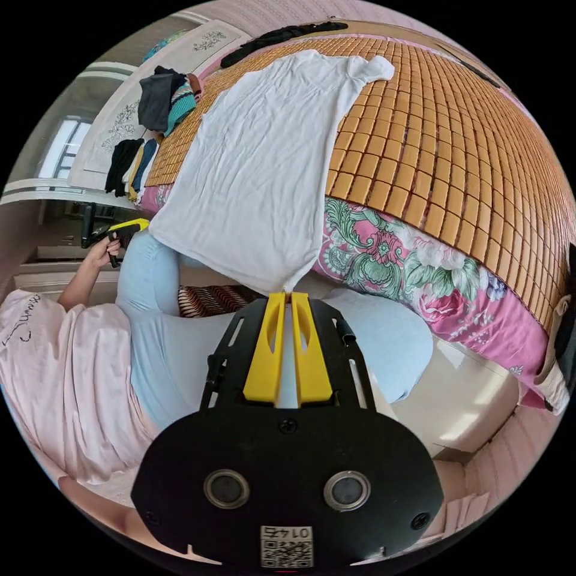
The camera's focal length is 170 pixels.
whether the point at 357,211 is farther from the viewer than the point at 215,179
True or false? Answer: false
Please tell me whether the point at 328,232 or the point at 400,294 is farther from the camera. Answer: I'd go with the point at 328,232.
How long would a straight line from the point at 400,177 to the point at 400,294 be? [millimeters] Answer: 141 mm or so.
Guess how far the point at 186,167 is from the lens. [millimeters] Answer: Depth: 331 mm.
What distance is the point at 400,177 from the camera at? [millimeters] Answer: Maybe 145 mm.
